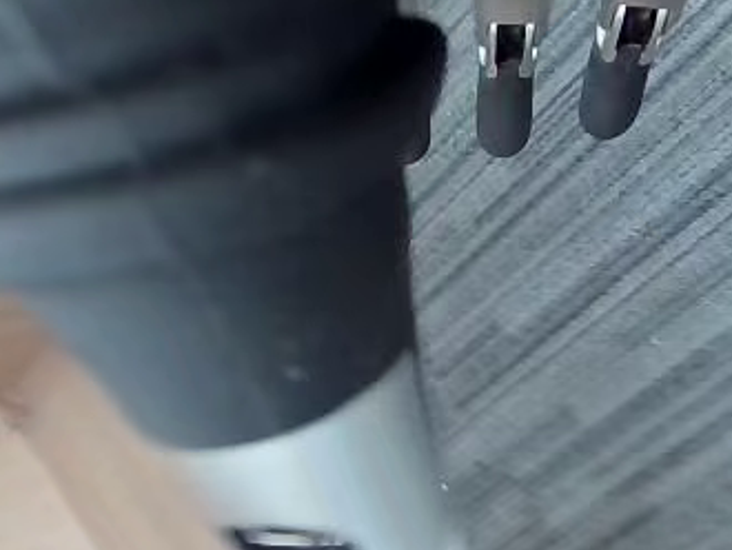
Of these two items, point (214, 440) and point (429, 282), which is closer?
point (214, 440)

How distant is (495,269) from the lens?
63.1 cm

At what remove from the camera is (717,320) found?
53.8 cm

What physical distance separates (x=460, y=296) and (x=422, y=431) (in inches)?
22.89

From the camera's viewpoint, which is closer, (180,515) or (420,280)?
(420,280)

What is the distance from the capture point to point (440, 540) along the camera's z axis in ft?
0.270

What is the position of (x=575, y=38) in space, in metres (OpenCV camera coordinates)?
(0.180, -0.204, 0.576)

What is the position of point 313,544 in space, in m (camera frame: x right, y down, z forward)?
(-0.006, 0.029, 0.072)

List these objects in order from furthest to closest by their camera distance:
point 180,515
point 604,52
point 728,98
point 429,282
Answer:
point 180,515 → point 429,282 → point 728,98 → point 604,52

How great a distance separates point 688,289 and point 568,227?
0.115 m

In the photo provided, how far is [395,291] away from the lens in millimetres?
63

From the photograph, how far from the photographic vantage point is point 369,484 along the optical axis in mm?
71

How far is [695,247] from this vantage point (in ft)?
1.776

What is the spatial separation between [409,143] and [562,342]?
57.9cm

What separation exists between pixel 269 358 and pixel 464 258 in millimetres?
597

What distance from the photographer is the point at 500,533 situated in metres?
0.654

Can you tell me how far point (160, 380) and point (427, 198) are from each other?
1.997 feet

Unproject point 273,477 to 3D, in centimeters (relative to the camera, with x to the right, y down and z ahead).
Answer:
(-0.9, 2.0, 6.5)

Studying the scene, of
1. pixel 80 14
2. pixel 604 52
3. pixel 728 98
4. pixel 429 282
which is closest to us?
pixel 80 14

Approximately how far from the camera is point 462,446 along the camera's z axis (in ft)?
2.186

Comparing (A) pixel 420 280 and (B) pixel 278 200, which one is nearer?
(B) pixel 278 200

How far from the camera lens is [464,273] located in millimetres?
648

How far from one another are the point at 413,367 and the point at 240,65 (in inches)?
1.41
